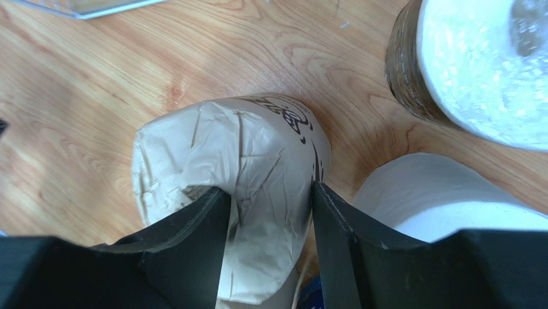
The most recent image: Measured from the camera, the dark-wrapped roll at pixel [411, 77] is 13.8 cm away.
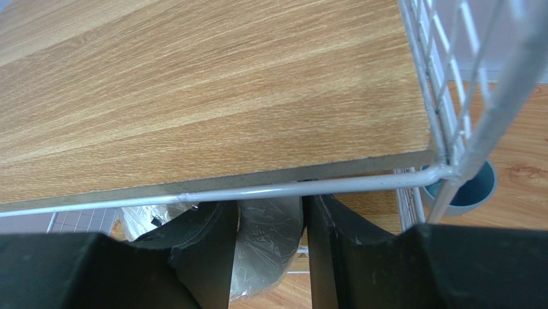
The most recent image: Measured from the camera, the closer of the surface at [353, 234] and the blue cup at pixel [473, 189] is the surface at [353, 234].
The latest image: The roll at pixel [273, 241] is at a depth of 12.6 cm.
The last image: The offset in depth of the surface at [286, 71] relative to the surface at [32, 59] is -8.1 cm.
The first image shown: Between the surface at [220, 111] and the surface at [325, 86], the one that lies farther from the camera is the surface at [325, 86].
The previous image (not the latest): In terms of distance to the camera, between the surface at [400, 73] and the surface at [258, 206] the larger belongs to the surface at [400, 73].
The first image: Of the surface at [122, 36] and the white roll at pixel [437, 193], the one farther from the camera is the surface at [122, 36].
